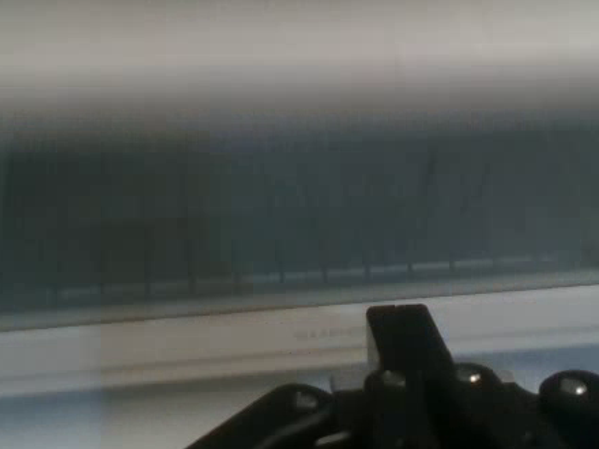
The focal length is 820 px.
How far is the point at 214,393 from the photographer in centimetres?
41.8

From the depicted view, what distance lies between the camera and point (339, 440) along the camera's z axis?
13.1 centimetres

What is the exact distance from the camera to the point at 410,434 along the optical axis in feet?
0.39

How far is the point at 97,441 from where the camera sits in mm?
396

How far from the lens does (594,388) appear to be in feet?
0.45

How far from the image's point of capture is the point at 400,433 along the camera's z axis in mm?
118

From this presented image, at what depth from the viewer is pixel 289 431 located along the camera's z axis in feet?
0.41

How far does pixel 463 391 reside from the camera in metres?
0.13
